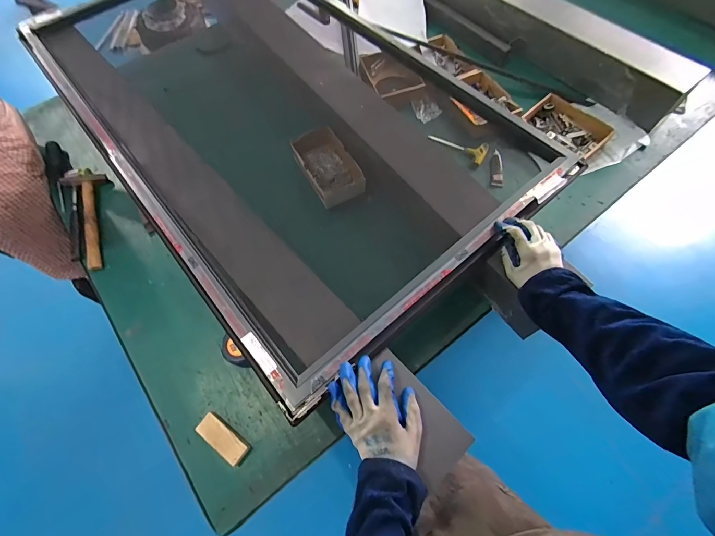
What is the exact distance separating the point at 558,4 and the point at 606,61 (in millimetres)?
327

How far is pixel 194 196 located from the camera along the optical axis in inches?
32.24

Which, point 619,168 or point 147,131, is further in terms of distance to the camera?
point 147,131

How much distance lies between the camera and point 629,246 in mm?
1801

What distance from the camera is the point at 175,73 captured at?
1.066 m

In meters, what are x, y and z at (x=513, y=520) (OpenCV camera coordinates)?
(0.200, 0.323, 0.454)

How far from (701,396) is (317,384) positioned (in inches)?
16.53

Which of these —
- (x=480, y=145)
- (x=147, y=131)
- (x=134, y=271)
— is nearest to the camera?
(x=134, y=271)

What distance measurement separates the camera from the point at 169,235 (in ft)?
2.087

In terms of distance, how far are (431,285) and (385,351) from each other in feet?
0.419

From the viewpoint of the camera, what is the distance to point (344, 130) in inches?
30.76

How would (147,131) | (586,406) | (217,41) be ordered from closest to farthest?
(586,406) → (147,131) → (217,41)

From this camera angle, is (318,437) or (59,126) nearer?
(318,437)

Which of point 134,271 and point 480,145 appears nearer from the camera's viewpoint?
point 134,271

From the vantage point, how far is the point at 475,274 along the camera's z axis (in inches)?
26.94

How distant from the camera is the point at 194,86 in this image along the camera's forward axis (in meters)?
1.050

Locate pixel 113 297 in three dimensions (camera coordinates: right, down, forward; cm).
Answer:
(-50.6, 6.1, 73.8)

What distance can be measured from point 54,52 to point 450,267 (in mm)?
1209

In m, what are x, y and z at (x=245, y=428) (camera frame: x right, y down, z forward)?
(-0.197, 0.282, 0.625)

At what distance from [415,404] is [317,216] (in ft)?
1.524

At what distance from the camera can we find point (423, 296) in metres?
0.572

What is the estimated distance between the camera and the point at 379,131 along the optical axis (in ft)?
2.461

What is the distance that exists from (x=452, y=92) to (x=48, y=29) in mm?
1096
